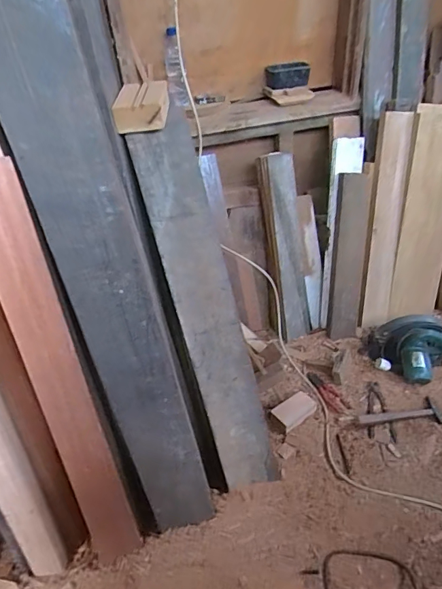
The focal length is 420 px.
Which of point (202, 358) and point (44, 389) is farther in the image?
point (202, 358)

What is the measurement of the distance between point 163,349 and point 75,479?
0.370 metres

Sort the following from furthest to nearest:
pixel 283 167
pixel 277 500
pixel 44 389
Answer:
1. pixel 283 167
2. pixel 277 500
3. pixel 44 389

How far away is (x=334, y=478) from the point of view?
1.159 m

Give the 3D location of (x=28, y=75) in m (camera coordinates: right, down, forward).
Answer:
(-0.283, -0.323, 0.612)

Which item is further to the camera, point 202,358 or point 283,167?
point 283,167

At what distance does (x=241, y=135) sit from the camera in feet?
4.906

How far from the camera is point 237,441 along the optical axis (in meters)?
1.116

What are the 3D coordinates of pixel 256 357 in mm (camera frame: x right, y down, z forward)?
(114, 205, 1355)

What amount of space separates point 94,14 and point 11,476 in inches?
39.80

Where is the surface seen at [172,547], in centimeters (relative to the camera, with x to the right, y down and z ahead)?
(-12.4, 64.5, 105.7)

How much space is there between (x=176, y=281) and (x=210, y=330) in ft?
0.494

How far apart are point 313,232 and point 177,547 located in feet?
3.674

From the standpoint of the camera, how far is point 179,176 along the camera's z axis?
984 mm

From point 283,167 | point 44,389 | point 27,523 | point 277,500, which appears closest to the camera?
point 44,389

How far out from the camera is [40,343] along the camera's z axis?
0.817 meters

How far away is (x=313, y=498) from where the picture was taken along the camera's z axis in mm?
1125

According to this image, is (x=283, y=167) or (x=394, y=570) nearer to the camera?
(x=394, y=570)

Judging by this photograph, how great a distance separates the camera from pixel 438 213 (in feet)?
5.401

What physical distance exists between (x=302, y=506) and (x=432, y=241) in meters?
1.171

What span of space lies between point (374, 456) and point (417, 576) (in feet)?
0.956

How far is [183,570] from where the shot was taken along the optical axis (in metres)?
1.032

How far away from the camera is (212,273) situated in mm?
1033
